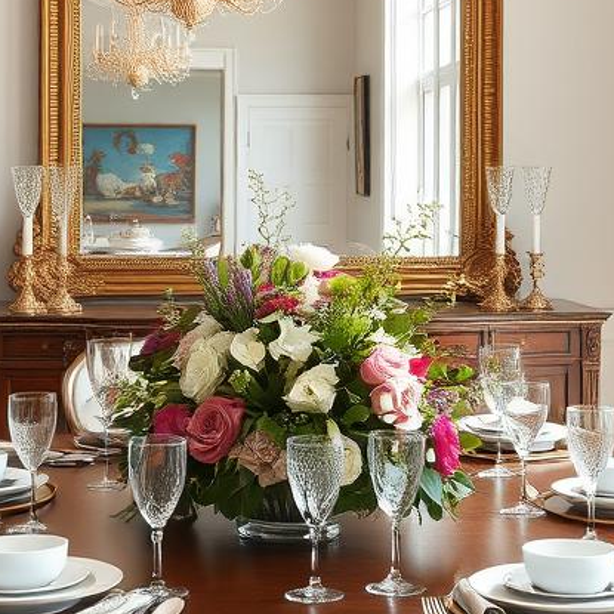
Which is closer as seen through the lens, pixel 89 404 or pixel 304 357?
pixel 304 357

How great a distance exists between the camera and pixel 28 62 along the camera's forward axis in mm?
5204

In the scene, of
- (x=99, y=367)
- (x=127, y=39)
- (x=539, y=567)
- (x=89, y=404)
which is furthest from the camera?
(x=127, y=39)

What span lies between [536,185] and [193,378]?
308 centimetres

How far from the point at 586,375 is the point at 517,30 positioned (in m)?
1.36

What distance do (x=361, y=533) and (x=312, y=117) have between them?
2.99m

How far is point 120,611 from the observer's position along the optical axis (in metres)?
1.86

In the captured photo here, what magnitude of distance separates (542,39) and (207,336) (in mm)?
3440

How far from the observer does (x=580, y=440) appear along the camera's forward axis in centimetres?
212

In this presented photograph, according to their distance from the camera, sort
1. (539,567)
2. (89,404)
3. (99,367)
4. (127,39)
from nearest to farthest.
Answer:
(539,567) < (99,367) < (89,404) < (127,39)

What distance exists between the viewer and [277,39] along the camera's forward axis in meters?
5.17

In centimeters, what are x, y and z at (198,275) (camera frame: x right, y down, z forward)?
(-18, -5, 237)

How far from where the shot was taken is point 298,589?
2018 millimetres

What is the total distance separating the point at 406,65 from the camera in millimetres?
5298

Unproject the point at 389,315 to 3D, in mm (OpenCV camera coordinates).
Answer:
(131, 13, 2301)

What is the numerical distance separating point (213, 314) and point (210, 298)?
27 mm

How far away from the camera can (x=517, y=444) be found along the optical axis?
2.41m

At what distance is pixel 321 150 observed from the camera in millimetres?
5241

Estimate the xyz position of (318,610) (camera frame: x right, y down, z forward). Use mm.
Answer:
(15, 398, 1928)

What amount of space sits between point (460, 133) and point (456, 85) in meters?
0.18

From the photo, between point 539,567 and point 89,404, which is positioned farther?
point 89,404

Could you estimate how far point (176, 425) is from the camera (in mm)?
2237

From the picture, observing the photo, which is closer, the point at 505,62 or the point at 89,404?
the point at 89,404
